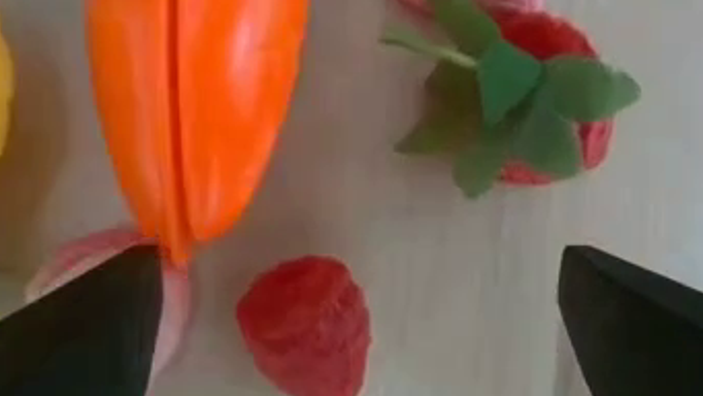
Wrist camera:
Check whether the strawberry seen at 516,102 lies right of the TCP. -> yep
Check whether the small red berry seen at 304,333 lies right of the TCP. -> nope
Check whether the orange carrot seen at 192,21 lies right of the TCP. -> nope
My camera shows the strawberry seen at 516,102; should I move up or down in this frame to point straight at it? -> Up, in its own frame.
How far does the orange carrot seen at 192,21 lie from the point of view of this shot, in m? -> That's 0.095 metres.
Forward distance along the approach axis, fingertips to the strawberry seen at 516,102, in m? -> Around 0.010 metres to go.
